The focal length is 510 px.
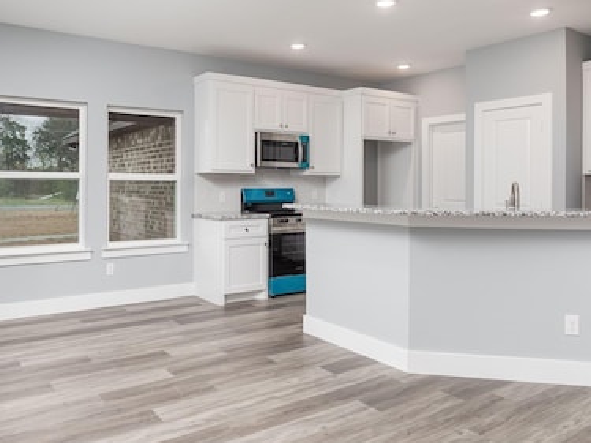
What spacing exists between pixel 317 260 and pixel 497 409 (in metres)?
1.65

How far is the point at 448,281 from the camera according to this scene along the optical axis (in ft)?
10.9

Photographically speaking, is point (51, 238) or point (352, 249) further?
point (51, 238)

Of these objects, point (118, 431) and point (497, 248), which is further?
point (497, 248)

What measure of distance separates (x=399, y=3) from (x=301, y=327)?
2.71 meters

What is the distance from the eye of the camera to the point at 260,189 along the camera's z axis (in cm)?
577

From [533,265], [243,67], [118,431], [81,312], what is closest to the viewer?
[118,431]

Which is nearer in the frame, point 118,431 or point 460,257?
point 118,431

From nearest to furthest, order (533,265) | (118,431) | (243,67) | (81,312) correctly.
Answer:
(118,431)
(533,265)
(81,312)
(243,67)

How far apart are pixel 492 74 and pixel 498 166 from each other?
36.2 inches

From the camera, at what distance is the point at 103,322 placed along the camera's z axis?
4.34m

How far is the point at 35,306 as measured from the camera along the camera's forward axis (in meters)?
4.50

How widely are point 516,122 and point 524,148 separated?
0.89 feet

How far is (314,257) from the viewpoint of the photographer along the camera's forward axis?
4.14 m

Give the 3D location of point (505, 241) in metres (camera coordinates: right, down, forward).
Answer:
(1.26, 0.11, 3.25)

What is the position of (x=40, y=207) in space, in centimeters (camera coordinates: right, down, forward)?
(-240, -13, 461)

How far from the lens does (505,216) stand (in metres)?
3.12

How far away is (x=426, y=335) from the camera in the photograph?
337 centimetres

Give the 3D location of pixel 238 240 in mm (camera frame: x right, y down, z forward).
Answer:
(-581, 181, 5136)

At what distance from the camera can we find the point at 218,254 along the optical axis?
16.7ft

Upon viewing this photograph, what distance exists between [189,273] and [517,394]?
3381mm

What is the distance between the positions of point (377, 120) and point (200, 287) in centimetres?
285

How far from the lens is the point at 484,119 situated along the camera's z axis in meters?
5.23
